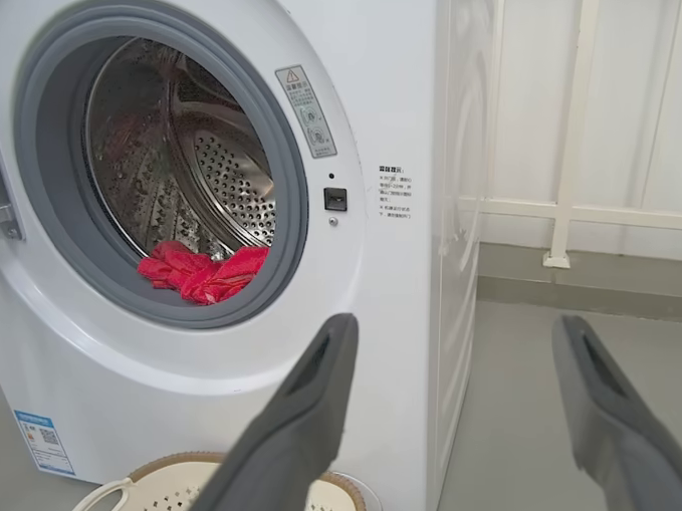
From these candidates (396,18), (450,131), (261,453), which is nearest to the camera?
(261,453)

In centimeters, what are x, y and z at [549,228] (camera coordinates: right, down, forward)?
(59.2, -8.1, 133.8)

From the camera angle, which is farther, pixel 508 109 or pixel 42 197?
pixel 508 109

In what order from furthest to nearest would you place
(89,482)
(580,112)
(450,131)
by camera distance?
(580,112) > (89,482) > (450,131)

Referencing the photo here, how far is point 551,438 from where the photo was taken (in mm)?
764

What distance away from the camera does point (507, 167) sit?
1.299m

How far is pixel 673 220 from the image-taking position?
112.1 cm

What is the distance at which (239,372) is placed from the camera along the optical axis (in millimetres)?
592

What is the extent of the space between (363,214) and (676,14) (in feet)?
3.648

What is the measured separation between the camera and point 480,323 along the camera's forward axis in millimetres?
1143

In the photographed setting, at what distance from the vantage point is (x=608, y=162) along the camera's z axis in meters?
1.218

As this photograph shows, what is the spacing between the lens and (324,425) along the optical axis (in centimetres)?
8.4

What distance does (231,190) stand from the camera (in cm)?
94.8

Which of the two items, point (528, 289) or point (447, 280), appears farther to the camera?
point (528, 289)

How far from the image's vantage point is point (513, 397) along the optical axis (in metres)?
0.876

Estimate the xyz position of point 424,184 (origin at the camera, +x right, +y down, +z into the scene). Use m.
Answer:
(0.071, -0.061, 0.420)

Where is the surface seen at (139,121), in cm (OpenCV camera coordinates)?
(-31.4, -21.0, 87.1)

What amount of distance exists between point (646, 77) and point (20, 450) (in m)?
1.496

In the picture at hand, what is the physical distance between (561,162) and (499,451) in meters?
0.813

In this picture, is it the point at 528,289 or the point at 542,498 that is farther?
the point at 528,289

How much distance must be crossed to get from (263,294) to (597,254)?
1.139 m

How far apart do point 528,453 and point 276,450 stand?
0.790 metres

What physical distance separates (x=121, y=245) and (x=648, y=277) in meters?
1.178
